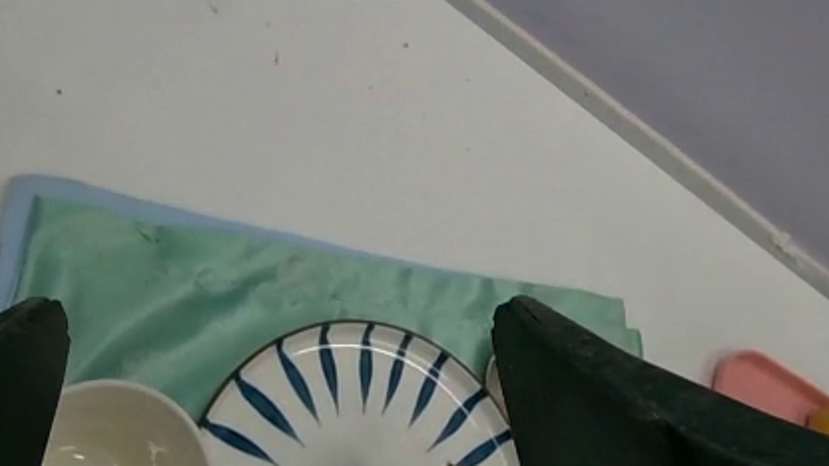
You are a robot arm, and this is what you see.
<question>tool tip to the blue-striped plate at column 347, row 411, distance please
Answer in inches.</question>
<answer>Around 11.1 inches.</answer>
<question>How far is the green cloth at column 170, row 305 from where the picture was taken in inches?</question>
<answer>Around 15.8 inches.</answer>
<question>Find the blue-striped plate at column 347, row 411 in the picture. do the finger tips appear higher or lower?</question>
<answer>Higher.</answer>
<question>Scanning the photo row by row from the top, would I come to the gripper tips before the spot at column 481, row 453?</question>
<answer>Yes.</answer>
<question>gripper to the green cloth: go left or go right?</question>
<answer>Left.</answer>
